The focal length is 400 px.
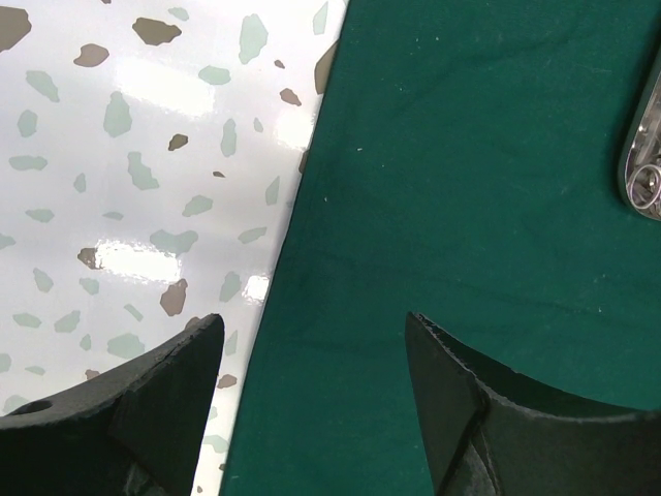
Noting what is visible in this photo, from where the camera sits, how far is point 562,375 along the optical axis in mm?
283

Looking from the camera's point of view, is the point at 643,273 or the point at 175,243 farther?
the point at 643,273

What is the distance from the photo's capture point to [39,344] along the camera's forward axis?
196 millimetres

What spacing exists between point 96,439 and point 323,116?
0.170 metres

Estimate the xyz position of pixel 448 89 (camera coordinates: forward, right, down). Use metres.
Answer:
(0.213, 0.059, -0.086)

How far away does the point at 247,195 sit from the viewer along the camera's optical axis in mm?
204

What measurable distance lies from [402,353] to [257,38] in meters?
0.189

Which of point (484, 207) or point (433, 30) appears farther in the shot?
point (484, 207)

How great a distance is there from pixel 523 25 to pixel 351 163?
0.394ft

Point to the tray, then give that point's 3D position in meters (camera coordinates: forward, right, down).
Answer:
(644, 155), at (0.249, 0.193, -0.060)

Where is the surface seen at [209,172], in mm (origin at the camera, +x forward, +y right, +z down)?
(196, -63, -39)

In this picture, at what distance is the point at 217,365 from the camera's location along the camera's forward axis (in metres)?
0.139

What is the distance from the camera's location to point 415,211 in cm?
22.5

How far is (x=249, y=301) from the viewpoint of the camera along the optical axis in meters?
0.217

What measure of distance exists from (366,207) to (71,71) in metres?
0.148

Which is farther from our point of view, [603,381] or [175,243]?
[603,381]

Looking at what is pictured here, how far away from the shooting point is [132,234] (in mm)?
194

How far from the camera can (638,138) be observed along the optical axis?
0.245 m
